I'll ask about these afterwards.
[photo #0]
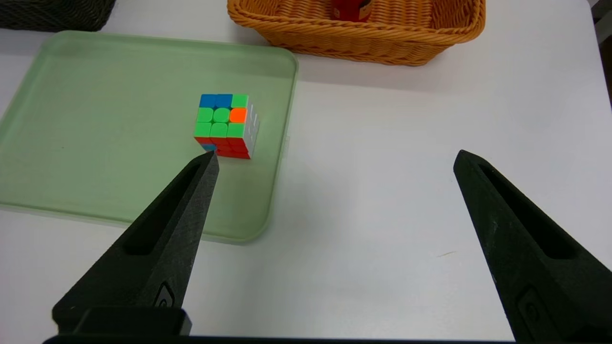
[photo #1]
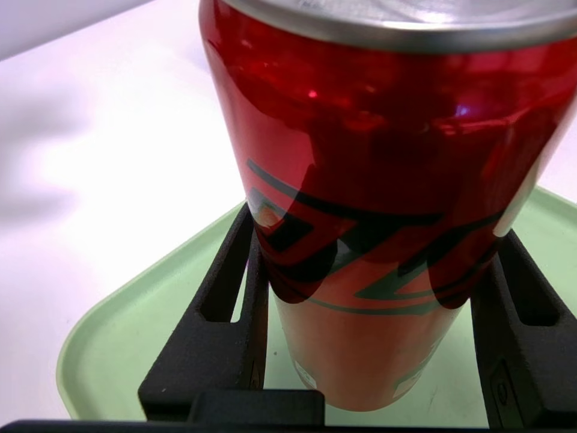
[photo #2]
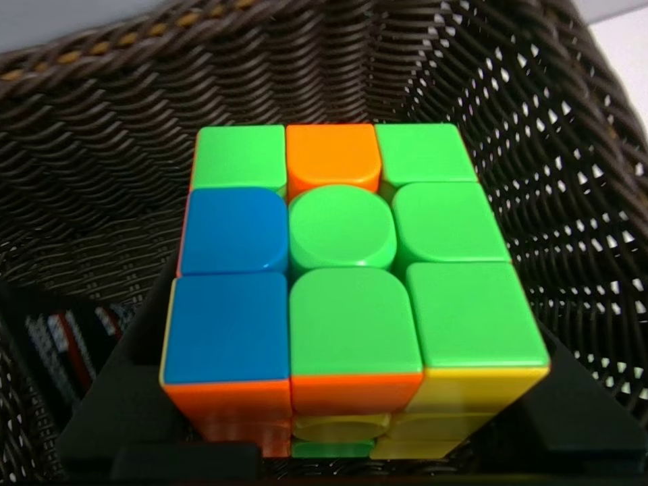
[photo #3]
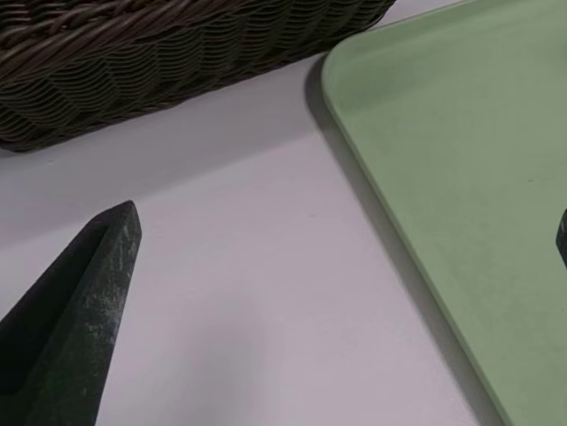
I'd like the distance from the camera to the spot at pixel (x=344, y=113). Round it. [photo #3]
12 inches.
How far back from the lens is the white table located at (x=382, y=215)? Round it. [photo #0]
14 inches.
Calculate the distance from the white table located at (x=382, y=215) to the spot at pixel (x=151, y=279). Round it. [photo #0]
12 inches.
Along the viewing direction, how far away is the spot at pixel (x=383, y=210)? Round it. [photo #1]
3 inches.
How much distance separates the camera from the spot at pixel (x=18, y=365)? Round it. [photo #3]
3 inches.
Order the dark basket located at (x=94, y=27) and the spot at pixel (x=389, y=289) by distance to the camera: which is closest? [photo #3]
The dark basket located at (x=94, y=27).
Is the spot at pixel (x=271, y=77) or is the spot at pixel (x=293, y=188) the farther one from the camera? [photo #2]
The spot at pixel (x=271, y=77).
